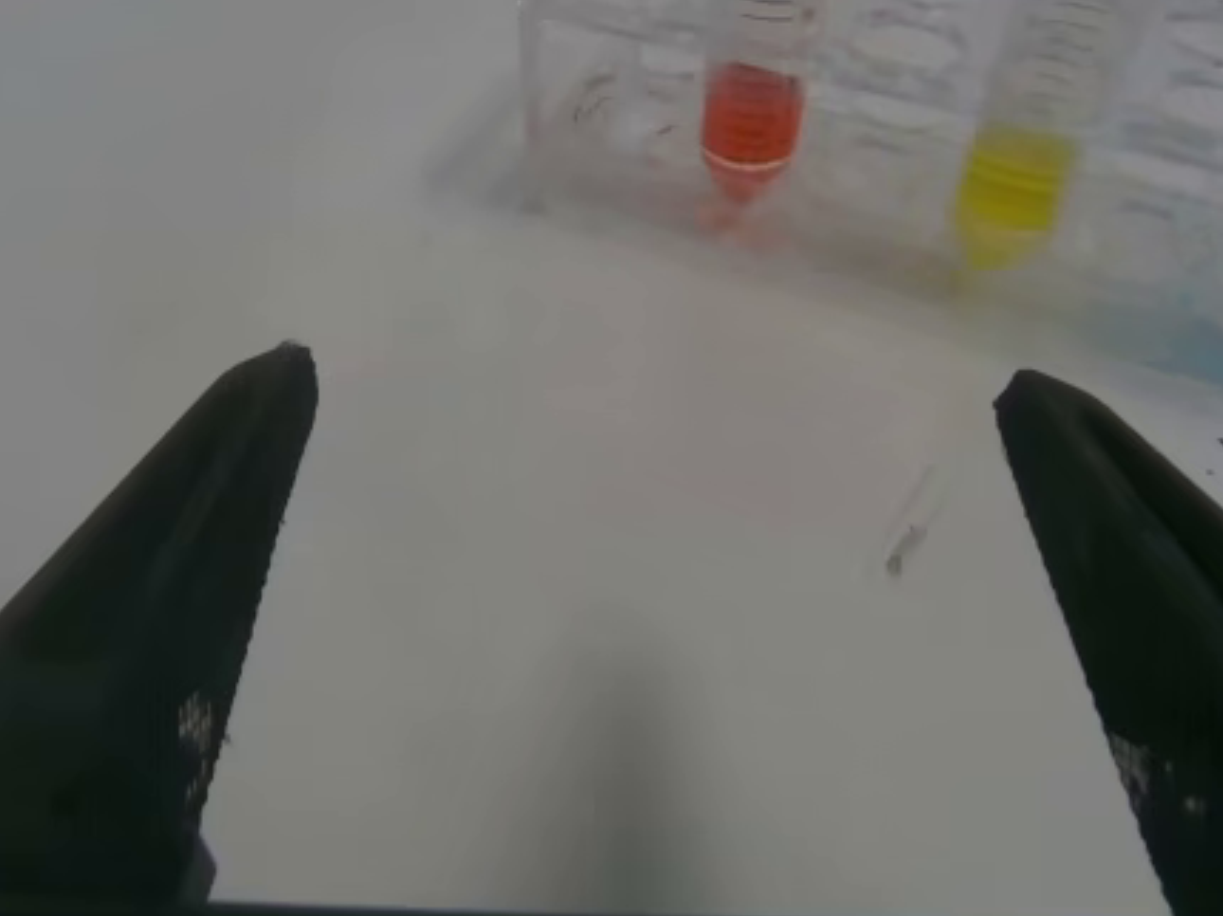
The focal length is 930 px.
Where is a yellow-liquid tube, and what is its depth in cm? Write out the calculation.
Pixel: (1025, 160)
Endpoints: (990, 268), (1031, 129)
Size in the image = √((1031 − 990)² + (268 − 129)²) = 145 px
True size ≈ 3.7 cm
Depth = focal length × true size / size in the image = 930 × 3.7 / 145 = 23.7 cm
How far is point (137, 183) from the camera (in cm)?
31.2
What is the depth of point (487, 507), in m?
0.227
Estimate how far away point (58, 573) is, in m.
0.081
